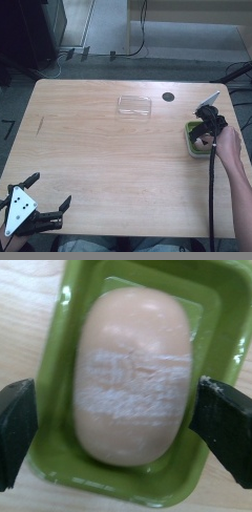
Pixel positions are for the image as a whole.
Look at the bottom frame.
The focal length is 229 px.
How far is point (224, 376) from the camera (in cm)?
11.5
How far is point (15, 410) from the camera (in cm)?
7.6
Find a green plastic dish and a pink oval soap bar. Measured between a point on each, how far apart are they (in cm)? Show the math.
Green plastic dish: at (248, 323), depth ≈ 10.9 cm
Pink oval soap bar: at (132, 372), depth ≈ 10.2 cm
Difference across the image ≈ 6.2 cm
Depth difference = 10.9 - 10.2 = 0.7 cm
Total distance = √(difference across the image² + depth difference²) = √(6.2² + 0.7²) = 6.2 cm
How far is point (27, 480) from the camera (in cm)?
15.2
